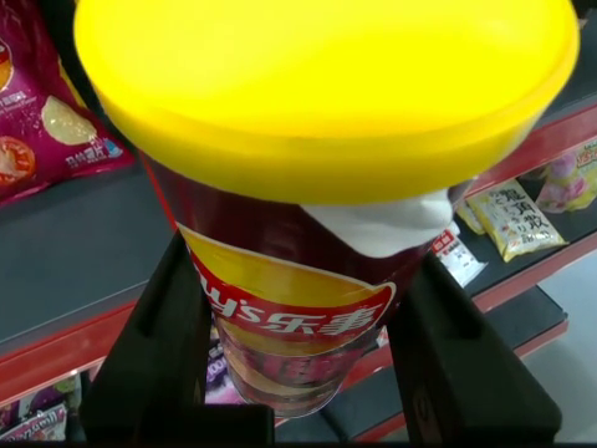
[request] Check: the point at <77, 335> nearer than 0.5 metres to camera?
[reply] Yes
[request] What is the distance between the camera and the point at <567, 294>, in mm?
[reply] 1343
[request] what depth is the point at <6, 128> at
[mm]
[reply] 342
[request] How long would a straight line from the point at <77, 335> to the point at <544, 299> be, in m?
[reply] 1.263
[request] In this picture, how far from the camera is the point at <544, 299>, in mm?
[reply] 1203
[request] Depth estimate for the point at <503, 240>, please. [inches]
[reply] 32.2
